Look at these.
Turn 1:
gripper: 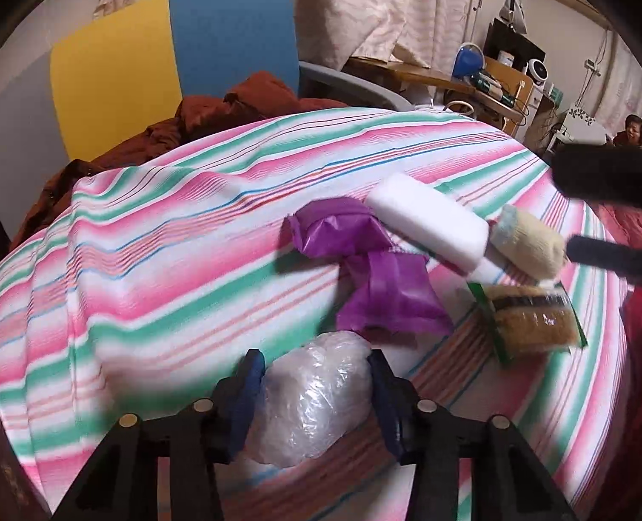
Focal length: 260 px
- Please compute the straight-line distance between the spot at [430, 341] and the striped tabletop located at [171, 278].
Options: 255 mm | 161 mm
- 161 mm
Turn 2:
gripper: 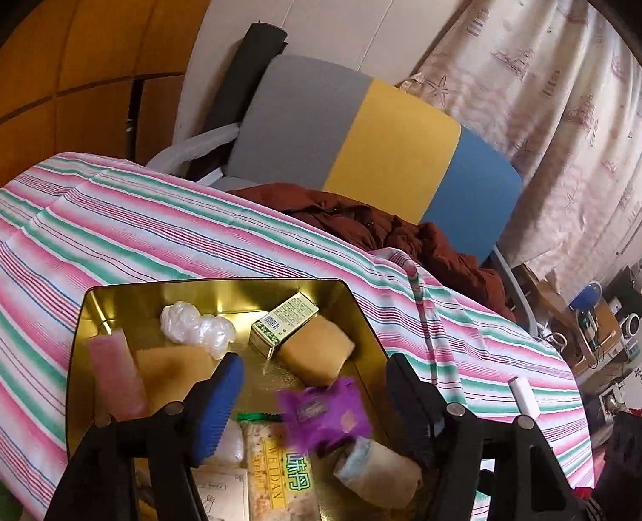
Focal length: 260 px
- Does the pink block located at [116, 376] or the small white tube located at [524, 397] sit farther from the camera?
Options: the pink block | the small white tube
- the small white tube
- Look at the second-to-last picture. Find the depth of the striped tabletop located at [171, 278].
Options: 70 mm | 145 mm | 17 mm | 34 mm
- 145 mm
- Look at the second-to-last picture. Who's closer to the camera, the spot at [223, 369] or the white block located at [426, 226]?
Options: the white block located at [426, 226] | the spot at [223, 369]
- the spot at [223, 369]
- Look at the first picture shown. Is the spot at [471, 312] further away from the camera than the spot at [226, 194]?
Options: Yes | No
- No
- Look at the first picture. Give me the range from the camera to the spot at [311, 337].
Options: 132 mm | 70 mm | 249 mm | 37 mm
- 132 mm
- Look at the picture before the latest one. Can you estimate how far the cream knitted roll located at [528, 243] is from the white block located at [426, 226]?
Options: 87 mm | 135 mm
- 87 mm
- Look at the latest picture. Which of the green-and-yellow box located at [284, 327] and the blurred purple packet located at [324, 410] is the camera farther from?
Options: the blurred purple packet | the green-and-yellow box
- the green-and-yellow box
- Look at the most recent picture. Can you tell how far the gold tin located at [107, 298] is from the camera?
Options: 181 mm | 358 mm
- 181 mm
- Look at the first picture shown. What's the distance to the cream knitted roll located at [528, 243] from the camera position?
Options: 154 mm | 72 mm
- 154 mm
